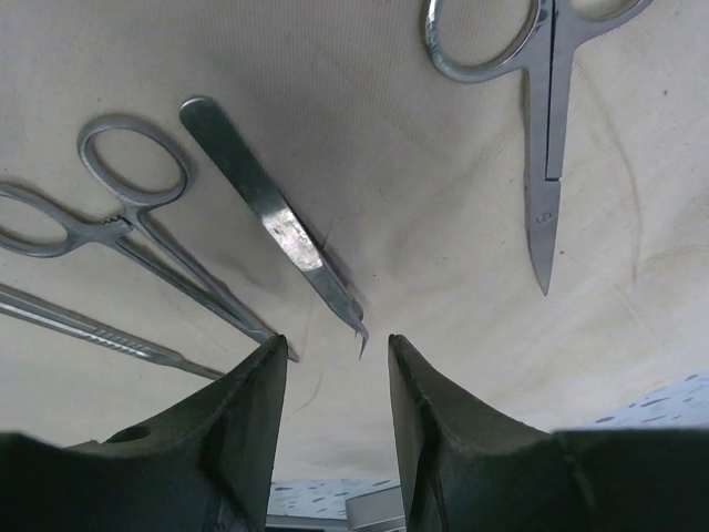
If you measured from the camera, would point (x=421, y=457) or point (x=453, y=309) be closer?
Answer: point (x=421, y=457)
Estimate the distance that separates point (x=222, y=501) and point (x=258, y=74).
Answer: 8.3 centimeters
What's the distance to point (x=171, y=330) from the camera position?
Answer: 16.2 centimeters
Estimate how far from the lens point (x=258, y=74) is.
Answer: 9.2 centimeters
